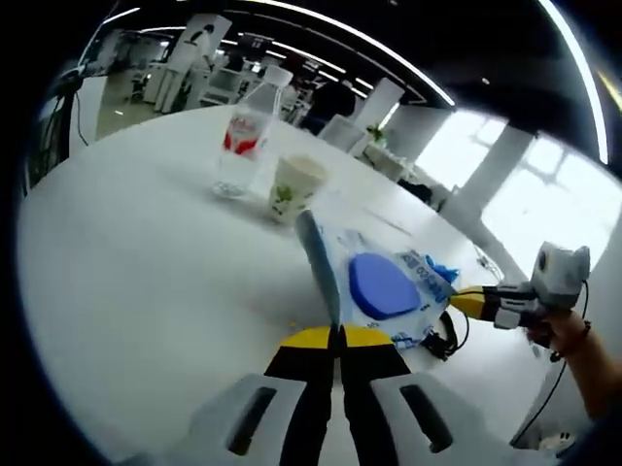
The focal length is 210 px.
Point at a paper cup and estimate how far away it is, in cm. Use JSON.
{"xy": [301, 177], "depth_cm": 22.5}
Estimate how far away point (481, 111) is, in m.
2.567
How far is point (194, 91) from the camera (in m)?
1.928
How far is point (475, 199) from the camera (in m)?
2.401
